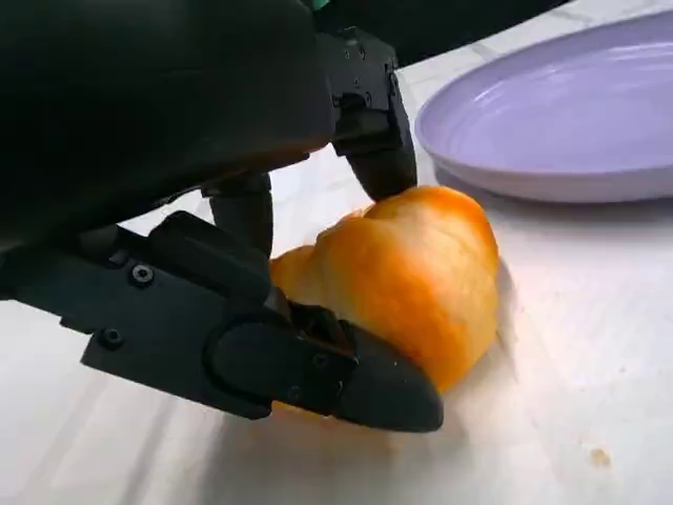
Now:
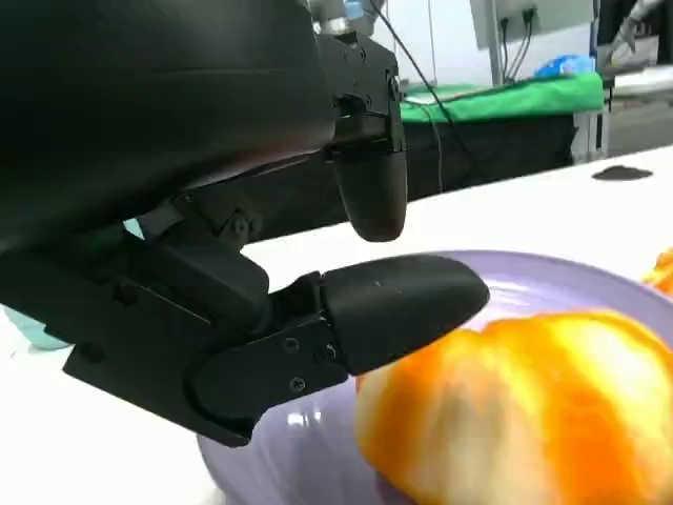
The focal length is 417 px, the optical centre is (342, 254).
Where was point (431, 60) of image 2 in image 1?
out of view
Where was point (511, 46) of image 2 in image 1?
out of view
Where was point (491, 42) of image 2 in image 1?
out of view
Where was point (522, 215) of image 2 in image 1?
out of view
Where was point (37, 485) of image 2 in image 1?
[303, 224]
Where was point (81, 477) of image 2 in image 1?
[333, 217]
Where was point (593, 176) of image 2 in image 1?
out of view
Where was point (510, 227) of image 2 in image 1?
out of view
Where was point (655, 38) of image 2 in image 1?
out of view
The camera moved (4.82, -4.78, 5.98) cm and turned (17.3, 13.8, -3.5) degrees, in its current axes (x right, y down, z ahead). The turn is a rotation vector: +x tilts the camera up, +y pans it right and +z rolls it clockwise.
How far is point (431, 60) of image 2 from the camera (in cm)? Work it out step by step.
Match in image 1: out of view, so can't triangulate
Depth ≈ 192.4 cm
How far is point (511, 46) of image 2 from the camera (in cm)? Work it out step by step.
Match in image 1: out of view, so can't triangulate
Depth ≈ 130.2 cm
